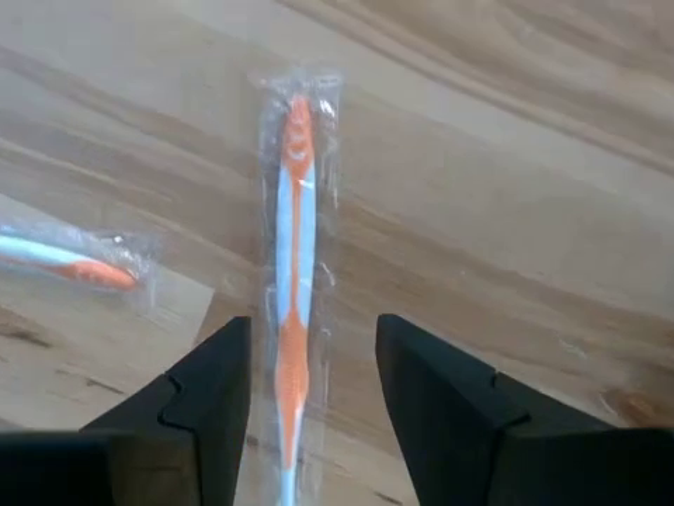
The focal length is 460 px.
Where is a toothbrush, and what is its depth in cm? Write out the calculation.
Position in the image: (295, 212)
Edges: (277, 300), (310, 301)
Span in pixels = √((310 − 277)² + (301 − 300)²) = 33 px
Actual span ≈ 1.3 cm
Distance = focal length × actual span ÷ span in pixels = 460 × 1.3 ÷ 33 = 18.1 cm
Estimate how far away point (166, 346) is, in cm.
18.0
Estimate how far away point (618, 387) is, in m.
0.16
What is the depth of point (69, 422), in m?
0.19
